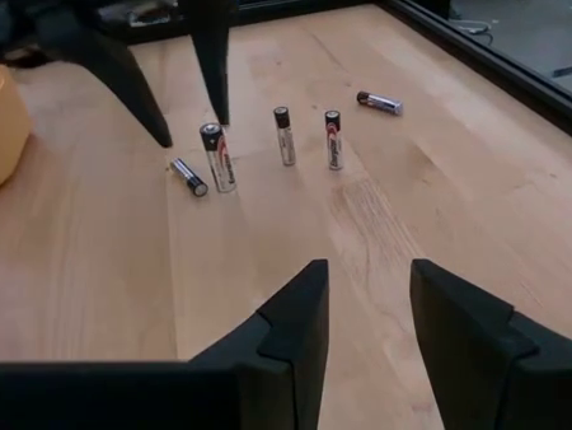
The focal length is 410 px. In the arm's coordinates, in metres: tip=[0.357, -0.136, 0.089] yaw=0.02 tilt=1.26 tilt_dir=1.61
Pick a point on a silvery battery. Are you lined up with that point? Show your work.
Silvery battery: pixel (332, 116)
Where the gripper would land if it went straight down: (374, 425)
Offset right in the image: about -0.015 m
Offset up in the image: about 0.173 m
Image right, in the arm's axes = (cos(yaw), sin(yaw)) = (cos(0.02), sin(0.02)) = (1.000, 0.020)
Image up, in the arm's axes = (-sin(yaw), cos(yaw)) = (-0.020, 1.000)
Move = offset right * image right + offset up * image up = -0.015 * (1.000, 0.020) + 0.173 * (-0.020, 1.000) = (-0.018, 0.173) m
New position = tip + move = (0.357, -0.136) + (-0.018, 0.173) = (0.339, 0.037) m
Length of the move = sqrt((-0.018)^2 + 0.173^2) = 0.174 m
Lined up (within 0.02 m)? 0.174 >= 0.02, so no
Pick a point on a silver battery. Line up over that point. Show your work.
Silver battery: pixel (390, 106)
Where the gripper would land if it went straight down: (374, 425)
Offset right in the image: about 0.033 m
Offset up in the image: about 0.251 m
Image right, in the arm's axes = (cos(yaw), sin(yaw)) = (cos(0.02), sin(0.02)) = (1.000, 0.020)
Image up, in the arm's axes = (-sin(yaw), cos(yaw)) = (-0.020, 1.000)
Move = offset right * image right + offset up * image up = 0.033 * (1.000, 0.020) + 0.251 * (-0.020, 1.000) = (0.028, 0.252) m
New position = tip + move = (0.357, -0.136) + (0.028, 0.252) = (0.385, 0.116) m
Length of the move = sqrt(0.028^2 + 0.252^2) = 0.254 m
Lined up already (within 0.02 m)? 0.254 >= 0.02, so no
